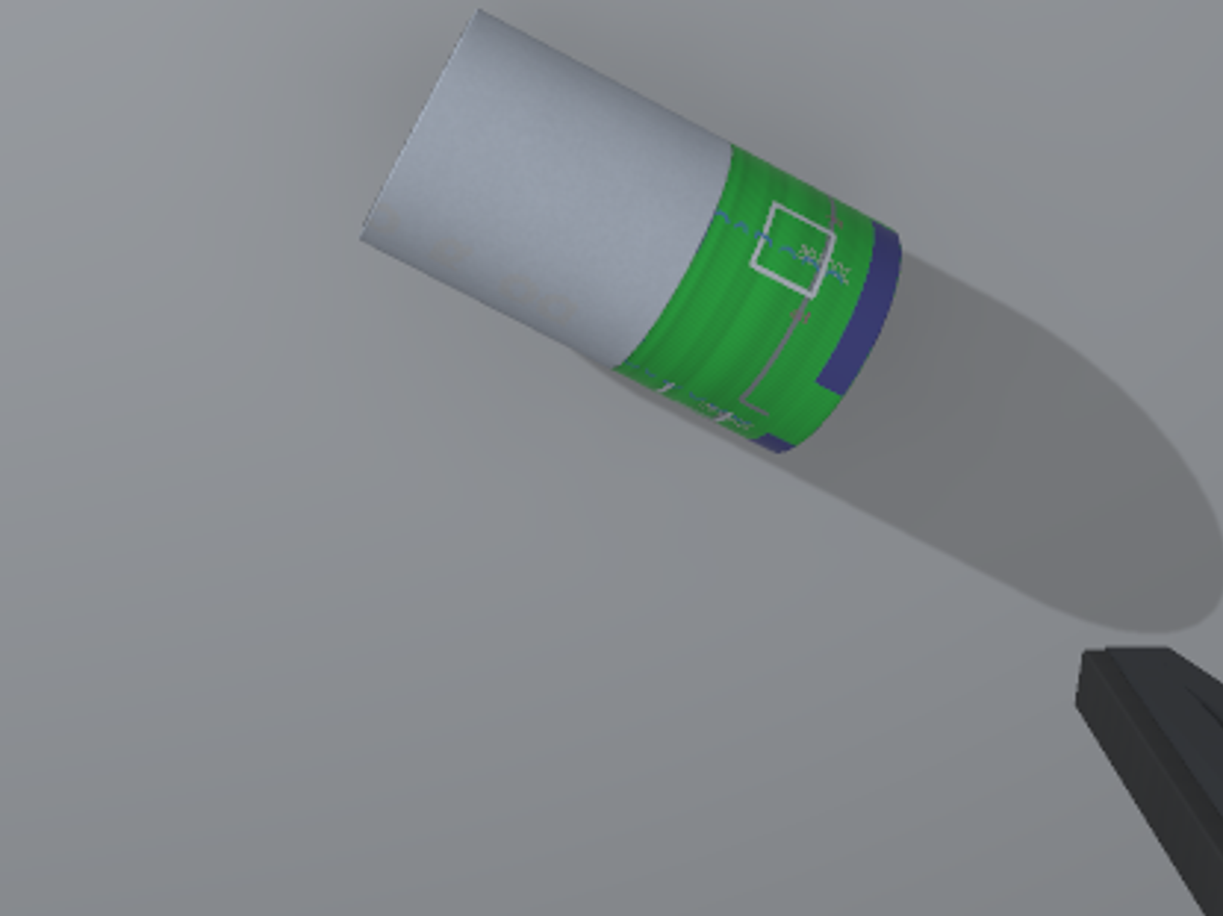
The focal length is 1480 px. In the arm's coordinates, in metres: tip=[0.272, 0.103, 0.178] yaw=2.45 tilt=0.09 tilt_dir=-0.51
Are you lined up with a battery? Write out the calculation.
Battery: pixel (638, 237)
Where the gripper would land: (549, 277)
Error right in the image: about 0.011 m
Error up in the image: about 0.006 m
Image right, in the arm's axes = (cos(yaw), sin(yaw)) = (cos(2.45), sin(2.45)) = (-0.770, 0.638)
Image up, in the arm's axes = (-sin(yaw), cos(yaw)) = (-0.638, -0.770)
Move = error right * image right + error up * image up = 0.011 * (-0.770, 0.638) + 0.006 * (-0.638, -0.770) = (-0.012, 0.002) m
Goal = tip + move = (0.272, 0.103) + (-0.012, 0.002) = (0.260, 0.105) m
Distance to move = sqrt((-0.012)^2 + 0.002^2) = 0.012 m
Lined up (within 0.02 m)? 0.012 < 0.02, so yes
